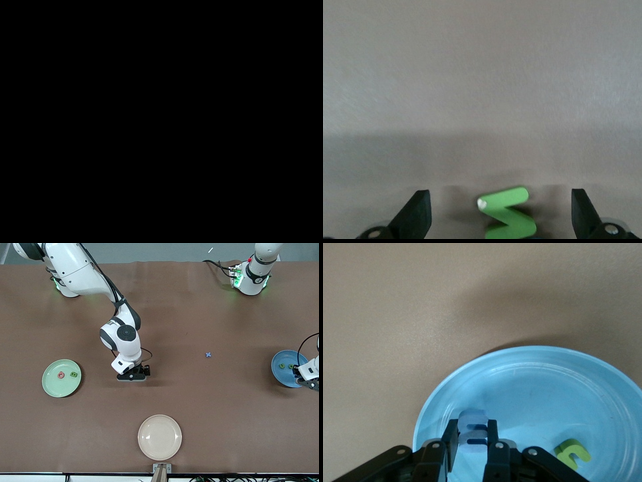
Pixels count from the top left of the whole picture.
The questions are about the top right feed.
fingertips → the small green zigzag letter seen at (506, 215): 13 millimeters
